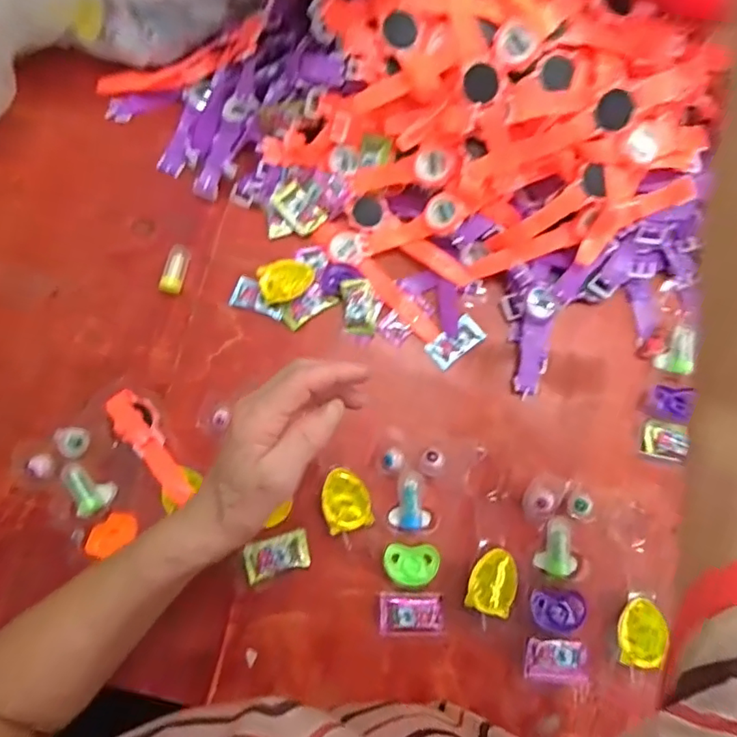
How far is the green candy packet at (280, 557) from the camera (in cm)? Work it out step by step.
Edge pixels: (243, 567), (309, 547)
Actual size ≈ 5.9 cm
Size in pixels = √((309 − 243)² + (567 − 547)²) = 69 px
Focal length ≈ 520 px
Distance from the camera = focal length × actual size ÷ size in pixels = 520 × 5.9 ÷ 69 = 44.5 cm
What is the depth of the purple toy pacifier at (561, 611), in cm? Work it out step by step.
Edge pixels: (530, 611), (586, 611)
Actual size ≈ 4.8 cm
Size in pixels = 586 − 530 = 56 px
Distance from the camera = focal length × actual size ÷ size in pixels = 520 × 4.8 ÷ 56 = 44.6 cm
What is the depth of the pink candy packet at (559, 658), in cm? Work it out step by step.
Edge pixels: (524, 660), (587, 660)
Actual size ≈ 5.3 cm
Size in pixels = 587 − 524 = 63 px
Distance from the camera = focal length × actual size ÷ size in pixels = 520 × 5.3 ÷ 63 = 43.7 cm
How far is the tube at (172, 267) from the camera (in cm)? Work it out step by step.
Edge pixels: (183, 245), (167, 294)
Actual size ≈ 5.0 cm
Size in pixels = √((183 − 167)² + (294 − 245)²) = 52 px
Distance from the camera = focal length × actual size ÷ size in pixels = 520 × 5.0 ÷ 52 = 50.0 cm
